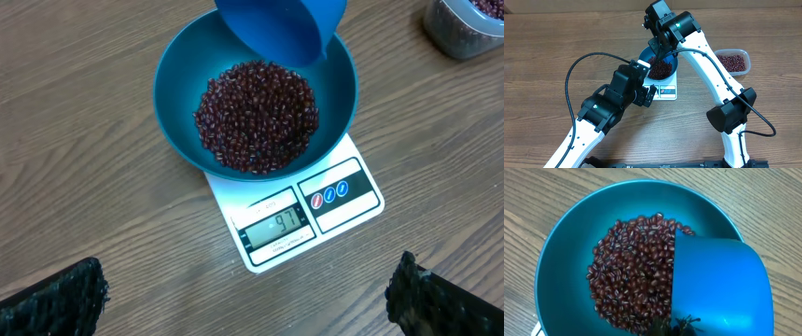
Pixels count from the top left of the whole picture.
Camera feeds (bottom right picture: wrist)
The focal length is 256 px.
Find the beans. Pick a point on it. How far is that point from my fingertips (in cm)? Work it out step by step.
Where the fingertips would meet: at (677, 335), depth ≈ 9.5 cm
Beans: at (628, 282), depth ≈ 24.8 cm
Ahead = object depth - fingertip depth = 24.8 - 9.5 = 15.3 cm
Right of the fingertips ≈ -4.8 cm
Down from the fingertips ≈ 0.5 cm
Total distance = √(ahead² + right² + down²) = √(15.3² + (-4.8)² + 0.5²) = 16.0 cm
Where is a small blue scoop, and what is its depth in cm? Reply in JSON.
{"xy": [727, 297], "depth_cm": 11.0}
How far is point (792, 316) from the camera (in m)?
0.31
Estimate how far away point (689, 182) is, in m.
0.30
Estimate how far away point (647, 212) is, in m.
0.25
